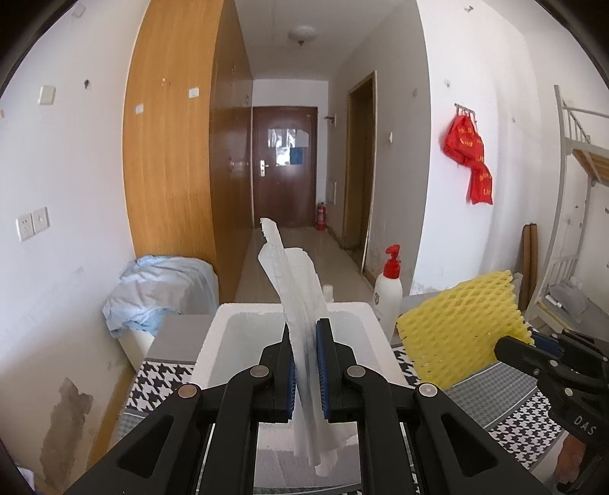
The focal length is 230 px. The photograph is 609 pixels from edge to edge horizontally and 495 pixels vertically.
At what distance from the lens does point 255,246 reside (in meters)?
3.05

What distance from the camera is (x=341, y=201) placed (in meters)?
2.94

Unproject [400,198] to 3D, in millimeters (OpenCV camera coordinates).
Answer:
(689, -488, 1562)

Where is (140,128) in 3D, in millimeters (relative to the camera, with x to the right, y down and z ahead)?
(-971, -798, 934)

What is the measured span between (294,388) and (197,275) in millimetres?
1254

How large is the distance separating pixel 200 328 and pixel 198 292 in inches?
29.99

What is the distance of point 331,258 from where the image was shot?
273.4cm

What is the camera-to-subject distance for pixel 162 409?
54 millimetres

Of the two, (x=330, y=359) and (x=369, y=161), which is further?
(x=369, y=161)

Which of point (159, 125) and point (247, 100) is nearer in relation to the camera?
point (159, 125)

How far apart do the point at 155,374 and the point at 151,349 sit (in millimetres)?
72

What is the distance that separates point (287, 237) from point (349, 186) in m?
1.22

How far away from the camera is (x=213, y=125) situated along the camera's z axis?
1.11 meters

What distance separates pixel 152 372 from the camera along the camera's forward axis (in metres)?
0.33

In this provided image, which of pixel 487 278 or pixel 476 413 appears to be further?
pixel 476 413

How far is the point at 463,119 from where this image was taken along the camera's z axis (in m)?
1.01

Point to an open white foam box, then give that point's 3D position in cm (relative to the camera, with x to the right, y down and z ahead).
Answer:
[213, 342], at (-9.0, 7.5, 20.5)

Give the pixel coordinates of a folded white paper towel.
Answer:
[300, 304]

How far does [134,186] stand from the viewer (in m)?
1.07
